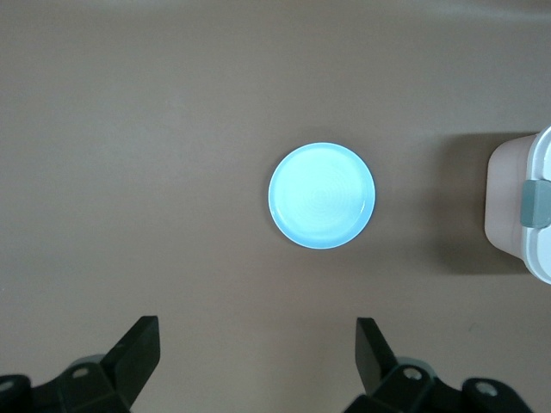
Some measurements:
how far is it the empty pale-blue dish at (x=322, y=196) to the spot at pixel (x=503, y=247)
(Unit: metres) A rough figure will do. Number only. 0.32
